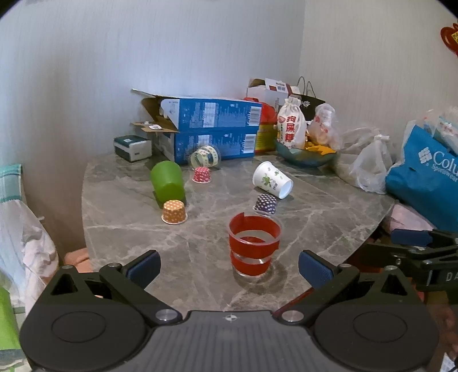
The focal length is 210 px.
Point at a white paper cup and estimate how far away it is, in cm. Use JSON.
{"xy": [268, 177], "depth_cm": 48.5}
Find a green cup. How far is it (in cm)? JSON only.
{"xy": [166, 173], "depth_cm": 41.7}
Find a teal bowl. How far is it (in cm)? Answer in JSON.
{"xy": [301, 158], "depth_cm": 67.5}
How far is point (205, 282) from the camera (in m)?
0.27
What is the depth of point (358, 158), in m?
0.62
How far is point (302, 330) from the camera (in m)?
0.05
